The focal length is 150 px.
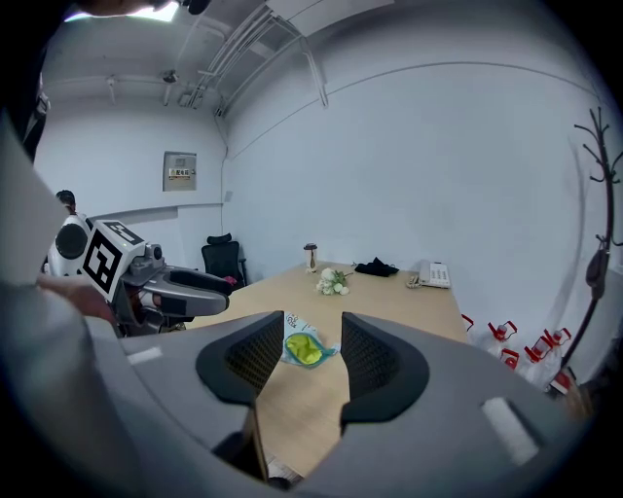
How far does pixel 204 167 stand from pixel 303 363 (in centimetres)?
259.0

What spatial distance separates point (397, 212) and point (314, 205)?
0.62 metres

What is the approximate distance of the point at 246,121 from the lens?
1.57 meters

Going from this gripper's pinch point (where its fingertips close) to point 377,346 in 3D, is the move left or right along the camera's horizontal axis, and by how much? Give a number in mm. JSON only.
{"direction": "right", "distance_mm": 40}

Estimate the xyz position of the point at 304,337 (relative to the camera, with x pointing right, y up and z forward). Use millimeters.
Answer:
(-20, -234, 329)

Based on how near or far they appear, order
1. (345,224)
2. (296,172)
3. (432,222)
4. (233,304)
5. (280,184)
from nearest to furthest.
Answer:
(233,304)
(432,222)
(345,224)
(296,172)
(280,184)

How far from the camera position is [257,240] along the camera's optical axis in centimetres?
170.9

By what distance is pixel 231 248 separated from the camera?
186.8 centimetres

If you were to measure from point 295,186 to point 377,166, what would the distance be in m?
0.70

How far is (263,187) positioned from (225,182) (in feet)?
3.51

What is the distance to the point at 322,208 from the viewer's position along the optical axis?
1126 mm

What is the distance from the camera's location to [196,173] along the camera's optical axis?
1.68 m

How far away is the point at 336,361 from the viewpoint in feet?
1.04

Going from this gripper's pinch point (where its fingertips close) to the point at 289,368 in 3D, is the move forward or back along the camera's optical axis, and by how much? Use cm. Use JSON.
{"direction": "forward", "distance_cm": 19.4}

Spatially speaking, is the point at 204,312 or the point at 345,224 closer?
the point at 204,312

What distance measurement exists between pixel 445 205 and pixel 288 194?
3.928ft

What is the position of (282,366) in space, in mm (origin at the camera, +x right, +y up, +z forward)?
(-74, -310, 306)

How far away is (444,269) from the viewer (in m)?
0.64

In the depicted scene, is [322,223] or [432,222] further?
[322,223]

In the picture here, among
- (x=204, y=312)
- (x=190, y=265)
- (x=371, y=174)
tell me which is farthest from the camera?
(x=190, y=265)

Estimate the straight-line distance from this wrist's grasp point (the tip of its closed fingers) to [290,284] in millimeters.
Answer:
739

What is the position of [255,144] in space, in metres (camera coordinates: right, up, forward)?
(-0.678, 1.199, 1.504)

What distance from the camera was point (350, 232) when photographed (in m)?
1.02

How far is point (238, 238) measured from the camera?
2.00 meters

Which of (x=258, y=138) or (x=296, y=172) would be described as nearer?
(x=296, y=172)

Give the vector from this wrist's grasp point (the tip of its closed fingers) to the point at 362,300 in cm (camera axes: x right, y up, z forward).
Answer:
(22.7, -19.1, 49.2)

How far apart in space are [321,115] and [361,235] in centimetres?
103.2
